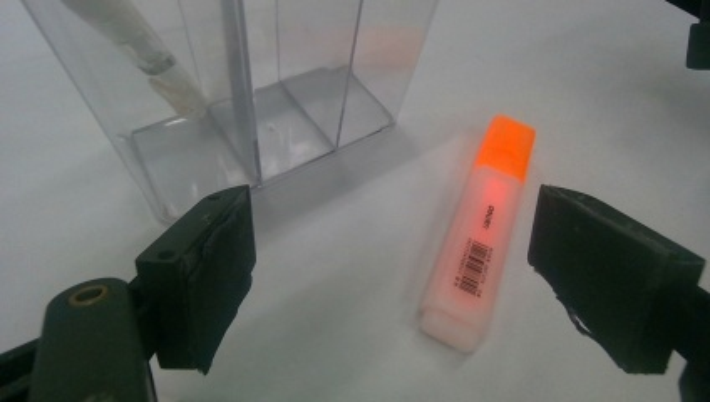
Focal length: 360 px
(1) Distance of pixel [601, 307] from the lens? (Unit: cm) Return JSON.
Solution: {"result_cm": 7.4}
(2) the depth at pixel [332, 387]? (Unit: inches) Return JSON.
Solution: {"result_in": 4.9}
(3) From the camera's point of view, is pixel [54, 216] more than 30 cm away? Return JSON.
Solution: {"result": false}
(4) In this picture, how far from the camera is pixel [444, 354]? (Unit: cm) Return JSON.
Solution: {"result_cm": 13.6}
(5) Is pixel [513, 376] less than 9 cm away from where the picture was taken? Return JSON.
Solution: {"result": false}
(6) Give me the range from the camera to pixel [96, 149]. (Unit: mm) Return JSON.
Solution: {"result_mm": 163}
